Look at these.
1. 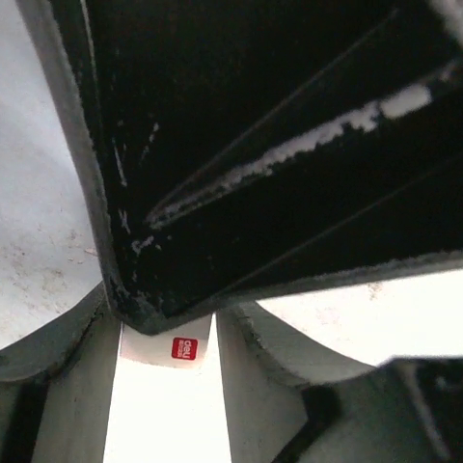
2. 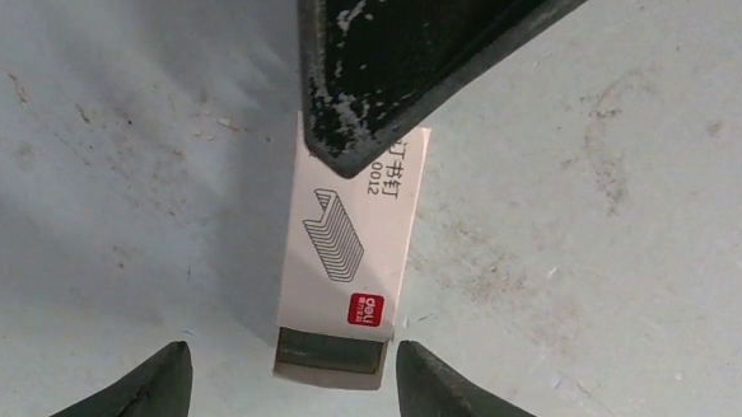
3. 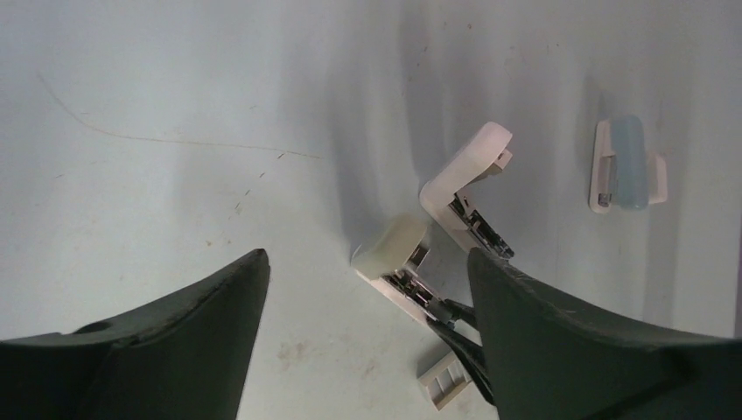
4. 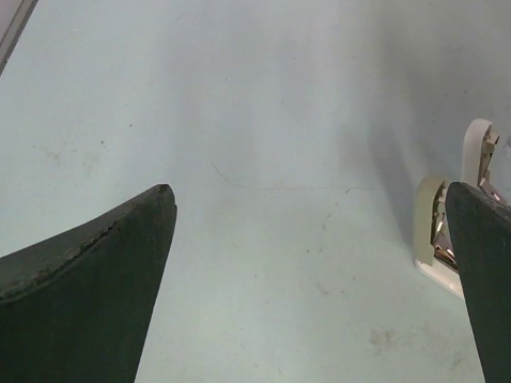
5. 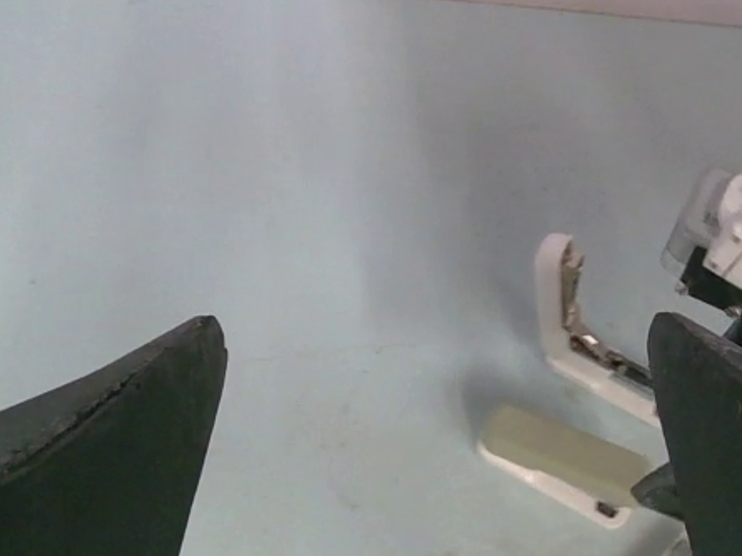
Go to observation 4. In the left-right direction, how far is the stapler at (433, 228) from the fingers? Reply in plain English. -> 98 millimetres to the right or so.
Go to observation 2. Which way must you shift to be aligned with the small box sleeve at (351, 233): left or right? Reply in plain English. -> It's right for the small box sleeve at (351, 233).
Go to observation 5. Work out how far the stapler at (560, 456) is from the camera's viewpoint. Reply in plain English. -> It's 437 millimetres away.
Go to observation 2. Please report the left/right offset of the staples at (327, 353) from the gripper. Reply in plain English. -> For the staples at (327, 353): 9 millimetres to the right.
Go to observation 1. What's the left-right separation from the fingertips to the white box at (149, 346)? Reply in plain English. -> Best guess: 6 millimetres to the left.
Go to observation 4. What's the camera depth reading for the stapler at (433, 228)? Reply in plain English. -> Roughly 377 millimetres from the viewpoint.
